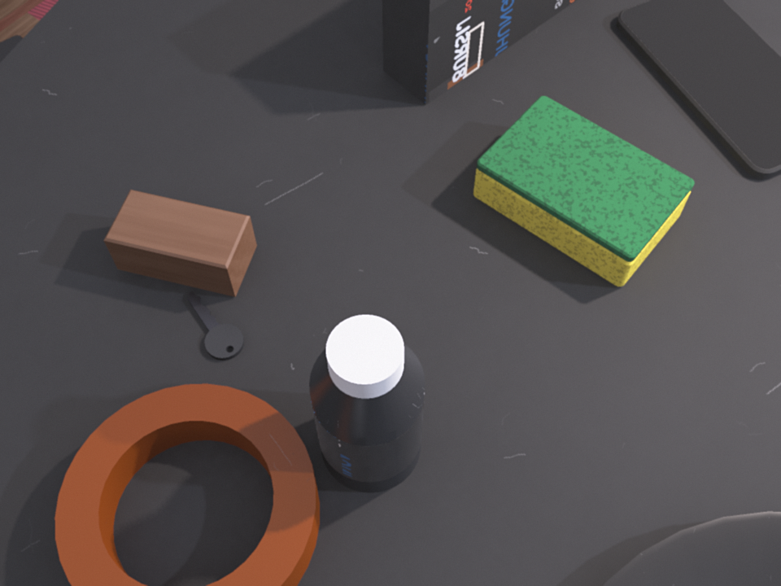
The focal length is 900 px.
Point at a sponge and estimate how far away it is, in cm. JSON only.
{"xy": [582, 189], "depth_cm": 47.2}
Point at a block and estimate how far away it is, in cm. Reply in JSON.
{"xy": [181, 242], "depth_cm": 45.7}
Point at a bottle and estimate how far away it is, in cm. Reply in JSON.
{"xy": [368, 404], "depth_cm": 35.3}
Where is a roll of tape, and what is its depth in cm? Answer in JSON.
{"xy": [165, 430], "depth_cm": 41.6}
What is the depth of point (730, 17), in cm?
56.9
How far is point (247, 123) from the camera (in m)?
0.537
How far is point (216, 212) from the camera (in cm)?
46.6
